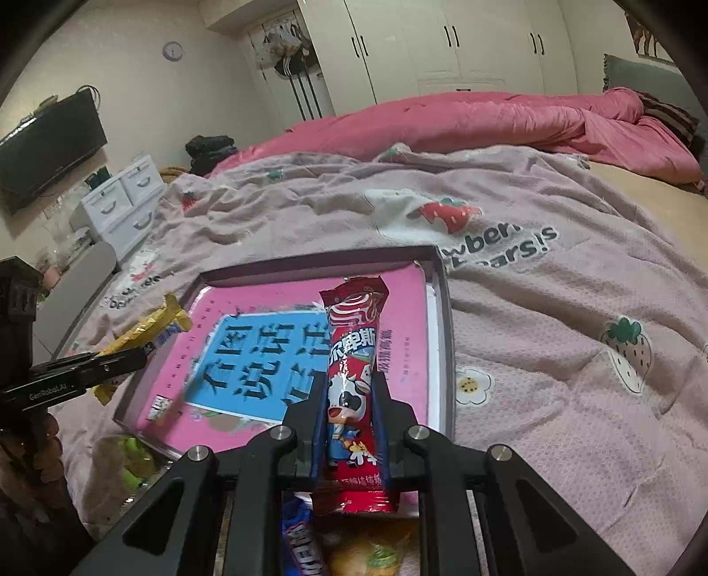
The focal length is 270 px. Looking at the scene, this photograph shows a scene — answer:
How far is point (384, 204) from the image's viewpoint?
1.085 feet

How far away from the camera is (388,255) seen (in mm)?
268

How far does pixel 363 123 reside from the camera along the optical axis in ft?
1.892

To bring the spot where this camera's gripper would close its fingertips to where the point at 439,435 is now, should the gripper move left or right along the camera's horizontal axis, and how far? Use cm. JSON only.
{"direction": "right", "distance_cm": 2.7}

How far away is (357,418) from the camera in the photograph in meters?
0.097

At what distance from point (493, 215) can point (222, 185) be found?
0.570 meters

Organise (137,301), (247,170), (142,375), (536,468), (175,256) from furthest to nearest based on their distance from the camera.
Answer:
(247,170) > (175,256) > (137,301) > (142,375) > (536,468)

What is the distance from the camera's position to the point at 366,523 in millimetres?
115

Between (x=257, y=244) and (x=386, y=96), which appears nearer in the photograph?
(x=257, y=244)

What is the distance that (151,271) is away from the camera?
413 mm

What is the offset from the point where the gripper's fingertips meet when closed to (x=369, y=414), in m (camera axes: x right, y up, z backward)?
(0.006, -0.004, 0.029)

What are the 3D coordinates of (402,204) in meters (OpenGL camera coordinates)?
(0.064, 0.132, -0.319)

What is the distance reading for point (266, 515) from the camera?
4.7cm

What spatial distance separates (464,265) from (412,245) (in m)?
0.054

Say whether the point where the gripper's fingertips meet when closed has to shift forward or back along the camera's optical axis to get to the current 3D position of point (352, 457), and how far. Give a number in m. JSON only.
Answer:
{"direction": "back", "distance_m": 0.040}

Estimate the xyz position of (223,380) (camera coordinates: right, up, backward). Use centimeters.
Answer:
(-11.9, -6.6, -22.8)

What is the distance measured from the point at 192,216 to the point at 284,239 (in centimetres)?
39.2

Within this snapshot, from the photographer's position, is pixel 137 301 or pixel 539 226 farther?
pixel 137 301

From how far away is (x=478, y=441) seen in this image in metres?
0.144

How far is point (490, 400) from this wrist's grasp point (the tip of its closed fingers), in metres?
0.103

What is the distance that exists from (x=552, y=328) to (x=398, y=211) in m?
0.227

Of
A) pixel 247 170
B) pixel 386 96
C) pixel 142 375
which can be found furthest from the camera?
pixel 386 96

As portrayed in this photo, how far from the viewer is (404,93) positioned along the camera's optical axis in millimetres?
1777

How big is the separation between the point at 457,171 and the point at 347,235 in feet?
0.668

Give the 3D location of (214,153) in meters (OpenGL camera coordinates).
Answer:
(-1.063, 1.224, -1.670)

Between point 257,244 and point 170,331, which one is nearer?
point 170,331

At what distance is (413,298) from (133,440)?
275 mm
